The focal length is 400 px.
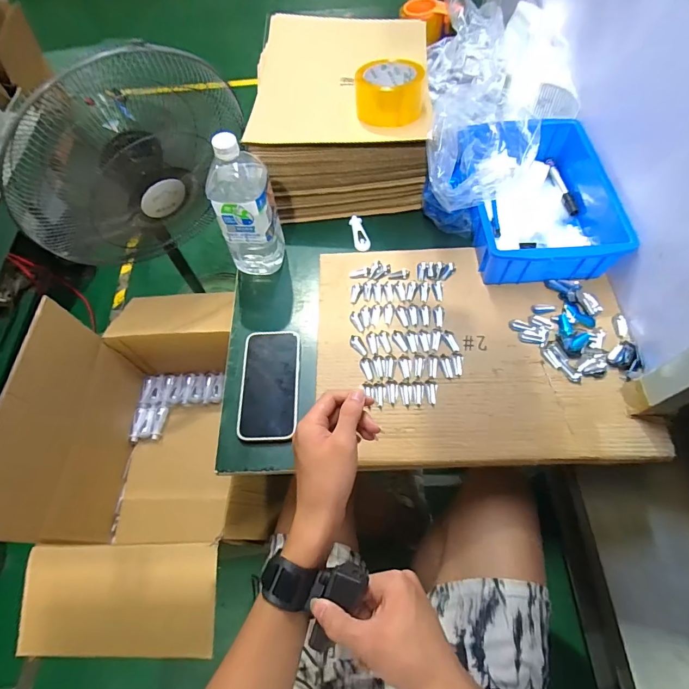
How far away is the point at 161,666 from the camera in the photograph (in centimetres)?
95.0

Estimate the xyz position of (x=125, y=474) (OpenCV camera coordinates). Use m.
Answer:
(-0.472, 0.281, 0.873)

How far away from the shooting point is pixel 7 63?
1.494 m

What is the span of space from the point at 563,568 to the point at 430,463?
2.819 ft

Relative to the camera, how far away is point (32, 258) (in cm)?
151.3

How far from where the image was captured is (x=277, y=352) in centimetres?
61.6

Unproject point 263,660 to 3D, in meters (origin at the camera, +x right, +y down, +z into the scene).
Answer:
(-0.066, 0.259, 0.331)

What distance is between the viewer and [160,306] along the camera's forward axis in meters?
0.890

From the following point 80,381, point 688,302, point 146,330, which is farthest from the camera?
point 146,330

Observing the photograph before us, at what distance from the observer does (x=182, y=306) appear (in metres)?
0.902

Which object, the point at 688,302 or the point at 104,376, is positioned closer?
the point at 688,302

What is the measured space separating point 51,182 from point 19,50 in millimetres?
1280

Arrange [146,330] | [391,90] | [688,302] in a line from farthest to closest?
1. [146,330]
2. [391,90]
3. [688,302]

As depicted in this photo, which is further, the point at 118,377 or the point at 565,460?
the point at 118,377

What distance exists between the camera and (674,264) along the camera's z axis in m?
0.517

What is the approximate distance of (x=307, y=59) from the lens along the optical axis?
0.726m

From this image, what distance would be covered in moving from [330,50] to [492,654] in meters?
0.974

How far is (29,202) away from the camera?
0.743 metres

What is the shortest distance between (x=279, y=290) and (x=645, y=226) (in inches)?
21.12

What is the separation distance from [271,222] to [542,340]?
43.2 cm

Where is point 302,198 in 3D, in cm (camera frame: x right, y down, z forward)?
(-7.2, -25.0, 69.4)

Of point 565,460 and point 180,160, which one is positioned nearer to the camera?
point 565,460

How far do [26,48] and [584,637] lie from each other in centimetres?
263.5
